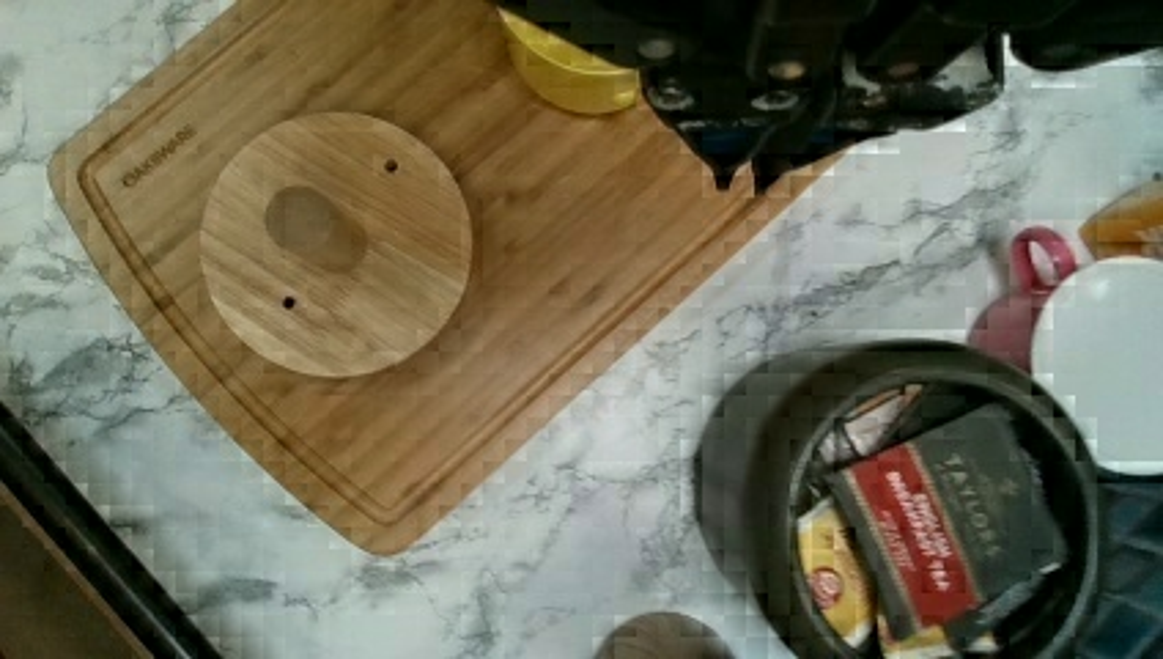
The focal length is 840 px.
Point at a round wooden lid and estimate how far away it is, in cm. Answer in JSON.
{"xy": [336, 226], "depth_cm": 39.3}
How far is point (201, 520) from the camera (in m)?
0.480
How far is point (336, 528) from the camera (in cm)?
46.9
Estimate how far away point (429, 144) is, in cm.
48.5
